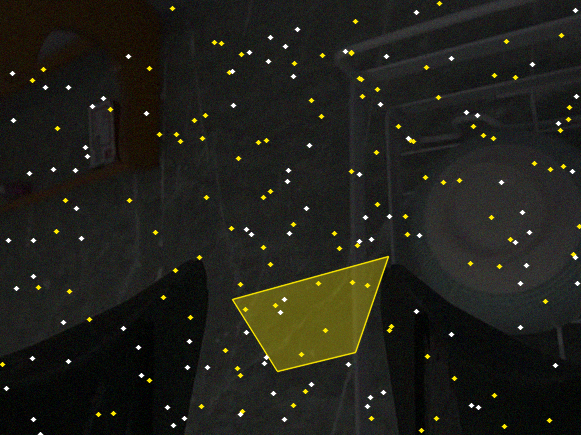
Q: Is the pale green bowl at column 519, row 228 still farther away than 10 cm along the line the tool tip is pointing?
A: No.
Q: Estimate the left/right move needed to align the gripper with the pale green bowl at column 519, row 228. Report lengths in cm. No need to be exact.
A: It comes to 10 cm to the right.
